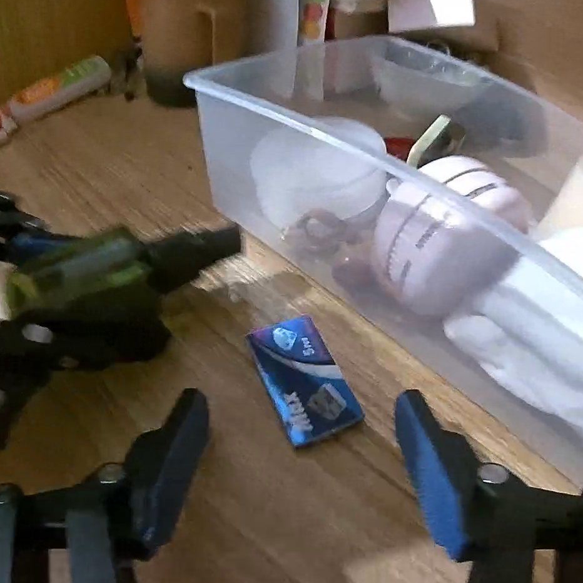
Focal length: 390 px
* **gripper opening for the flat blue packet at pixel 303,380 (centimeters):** 2.7
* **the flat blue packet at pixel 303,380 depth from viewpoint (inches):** 5.3
